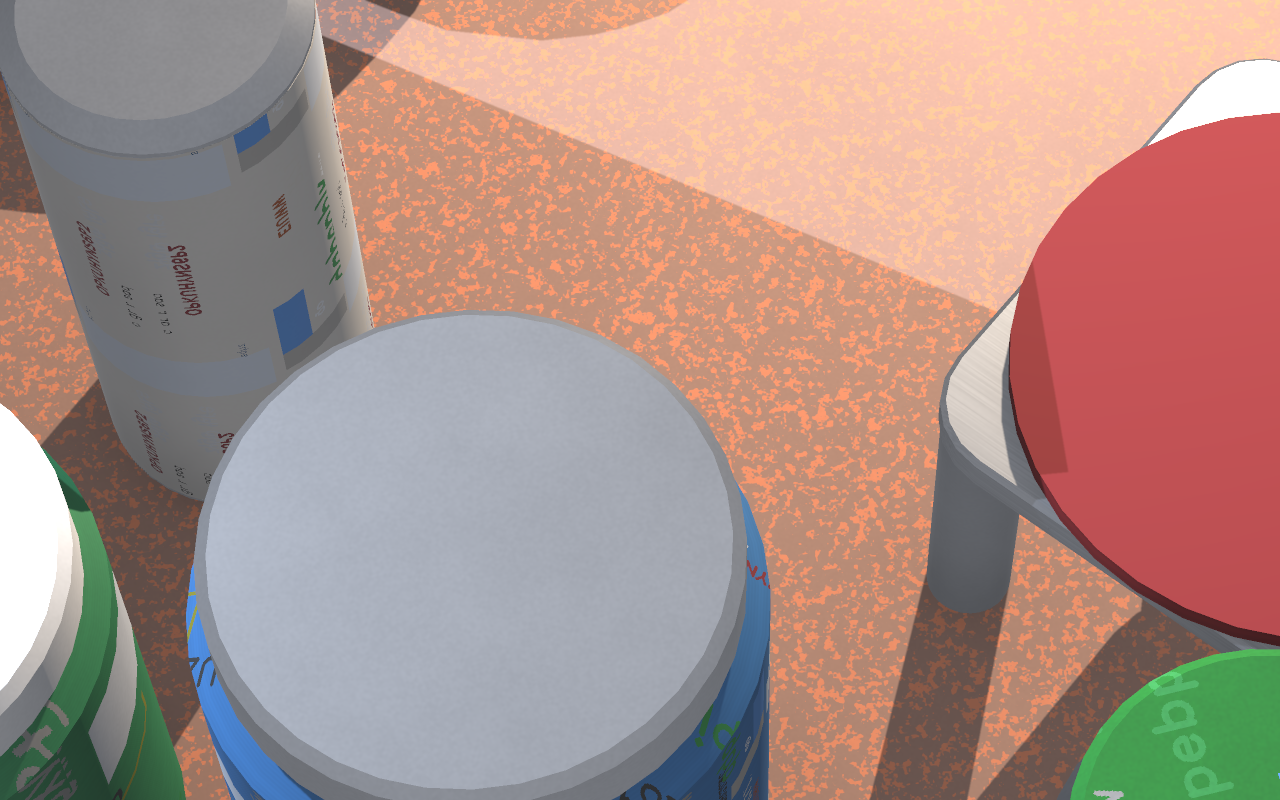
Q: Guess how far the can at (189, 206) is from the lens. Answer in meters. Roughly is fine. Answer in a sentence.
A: It's 0.62 meters away.
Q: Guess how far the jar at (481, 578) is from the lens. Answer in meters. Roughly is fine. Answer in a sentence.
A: It's 0.54 meters away.
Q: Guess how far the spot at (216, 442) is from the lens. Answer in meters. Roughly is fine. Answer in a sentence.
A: It's 0.69 meters away.
